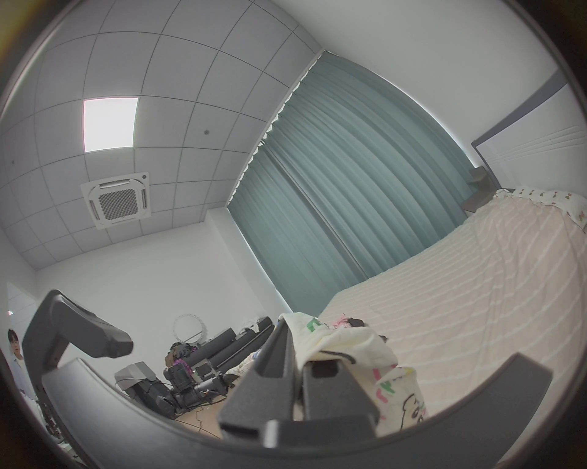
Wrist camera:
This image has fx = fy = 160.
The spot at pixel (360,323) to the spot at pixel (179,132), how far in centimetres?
249
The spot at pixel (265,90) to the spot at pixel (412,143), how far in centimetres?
183
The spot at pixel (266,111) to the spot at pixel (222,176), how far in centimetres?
128
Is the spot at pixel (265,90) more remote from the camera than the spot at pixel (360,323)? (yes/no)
yes
